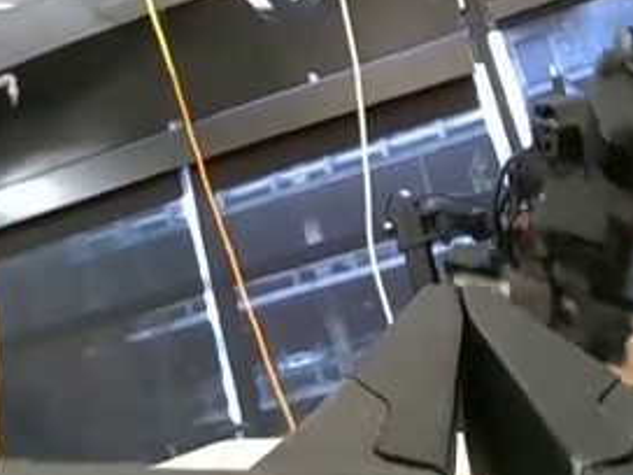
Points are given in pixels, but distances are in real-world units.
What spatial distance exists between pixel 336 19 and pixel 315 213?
889 millimetres

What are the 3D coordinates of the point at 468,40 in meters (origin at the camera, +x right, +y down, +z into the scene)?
(0.674, -0.867, 3.242)

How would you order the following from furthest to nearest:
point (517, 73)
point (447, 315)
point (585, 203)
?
point (517, 73)
point (585, 203)
point (447, 315)

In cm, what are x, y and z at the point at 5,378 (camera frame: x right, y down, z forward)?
(-142.7, 64.5, 361.1)

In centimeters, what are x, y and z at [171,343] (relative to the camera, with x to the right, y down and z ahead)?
(-64.3, 46.9, 344.8)

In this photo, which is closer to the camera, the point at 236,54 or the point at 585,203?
the point at 585,203

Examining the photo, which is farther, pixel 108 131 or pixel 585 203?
pixel 108 131

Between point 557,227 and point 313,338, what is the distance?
2901mm

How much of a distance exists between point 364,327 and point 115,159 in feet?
4.605

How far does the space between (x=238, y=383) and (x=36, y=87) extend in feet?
5.728

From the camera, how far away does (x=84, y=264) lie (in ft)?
11.715

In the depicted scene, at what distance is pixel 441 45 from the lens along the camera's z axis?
3.268 meters

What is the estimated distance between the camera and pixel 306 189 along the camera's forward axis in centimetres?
337.1

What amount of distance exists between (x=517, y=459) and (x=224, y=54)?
11.707 feet

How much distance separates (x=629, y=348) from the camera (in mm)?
473

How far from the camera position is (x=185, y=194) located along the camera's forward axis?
11.466ft

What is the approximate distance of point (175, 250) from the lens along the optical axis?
11.420 feet

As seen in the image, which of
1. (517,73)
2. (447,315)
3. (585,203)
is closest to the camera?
(447,315)

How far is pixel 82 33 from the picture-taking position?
3685 mm

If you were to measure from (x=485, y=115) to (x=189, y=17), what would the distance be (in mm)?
1473

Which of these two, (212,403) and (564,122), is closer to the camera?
(564,122)

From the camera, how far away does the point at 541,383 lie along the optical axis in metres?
0.072

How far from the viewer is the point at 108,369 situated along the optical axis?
3.501 meters
